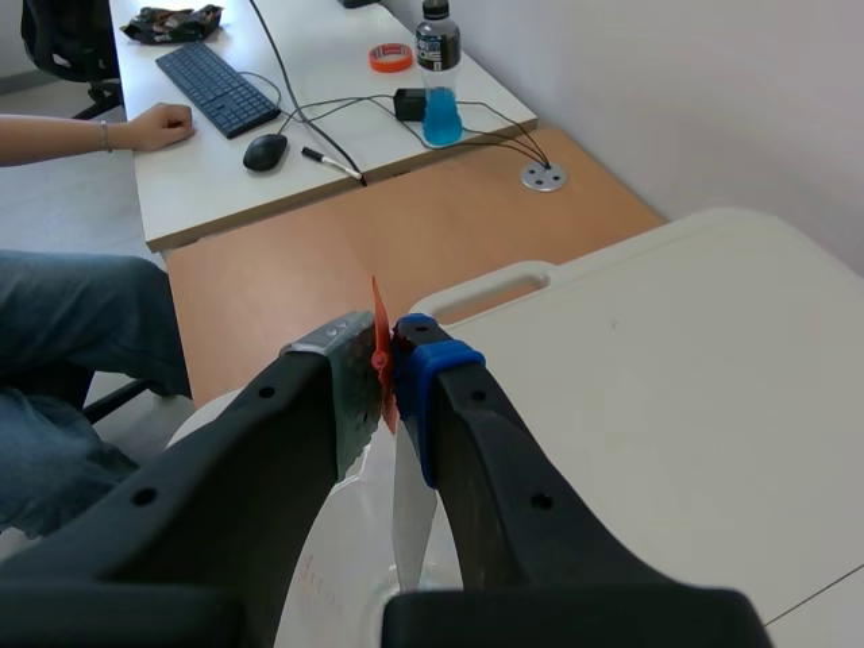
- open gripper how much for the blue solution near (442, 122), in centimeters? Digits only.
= 6.0
